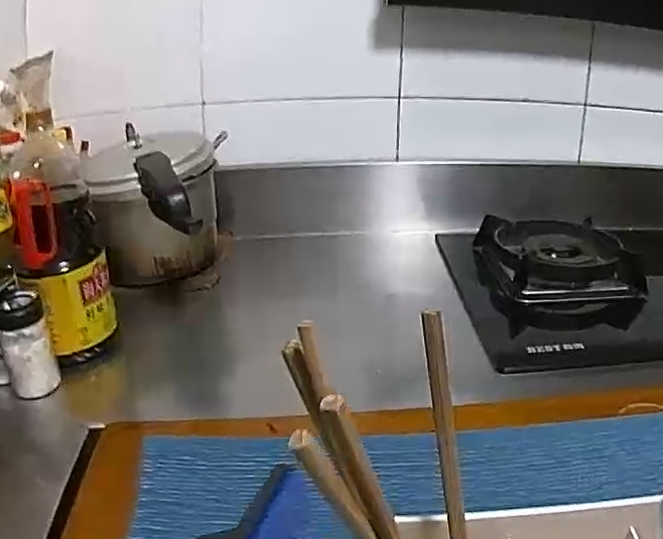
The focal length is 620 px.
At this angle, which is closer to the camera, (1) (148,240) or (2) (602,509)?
(2) (602,509)

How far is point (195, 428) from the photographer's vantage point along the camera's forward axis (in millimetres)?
581

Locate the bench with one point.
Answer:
(299,309)

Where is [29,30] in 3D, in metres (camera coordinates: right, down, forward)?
(-0.549, -0.411, 0.940)

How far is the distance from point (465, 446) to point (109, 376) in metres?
0.417

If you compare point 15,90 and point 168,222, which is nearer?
point 168,222

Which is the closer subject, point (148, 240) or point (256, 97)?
point (148, 240)

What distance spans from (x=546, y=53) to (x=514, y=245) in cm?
36.8

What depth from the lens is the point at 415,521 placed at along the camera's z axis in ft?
0.838

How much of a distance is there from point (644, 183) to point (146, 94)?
0.896 m

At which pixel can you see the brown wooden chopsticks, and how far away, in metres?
[362, 474], 0.184 metres

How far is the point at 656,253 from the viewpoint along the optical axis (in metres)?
0.943

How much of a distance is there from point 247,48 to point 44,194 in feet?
1.505

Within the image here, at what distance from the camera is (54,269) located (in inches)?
25.96

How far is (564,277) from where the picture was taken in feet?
2.627

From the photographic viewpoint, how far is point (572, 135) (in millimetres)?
1024

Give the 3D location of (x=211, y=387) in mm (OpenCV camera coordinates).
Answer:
(-133, 123, 654)

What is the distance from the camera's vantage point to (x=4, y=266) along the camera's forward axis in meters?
0.665

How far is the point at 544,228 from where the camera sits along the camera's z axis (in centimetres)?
90.9
